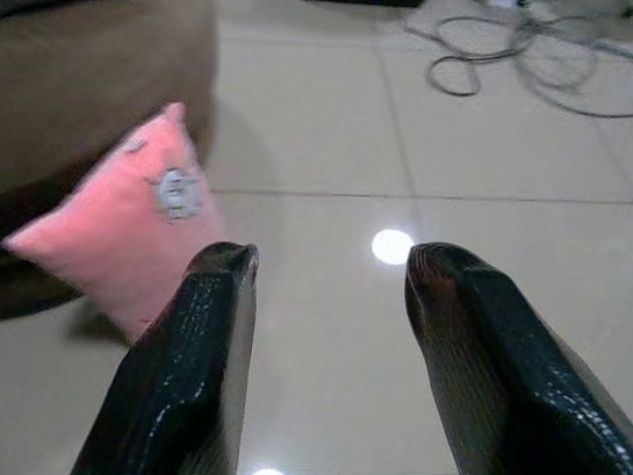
Point (x=57, y=244) is at a depth of 543 millimetres.
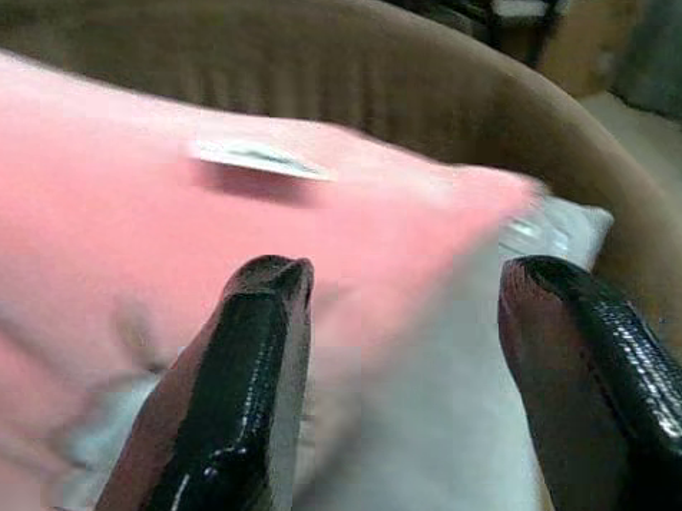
Point (x=582, y=272) is at a depth of 85 millimetres.
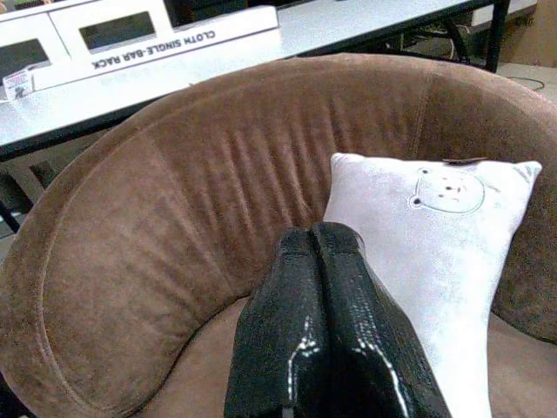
Point (x=24, y=378) is at a depth of 453 millimetres.
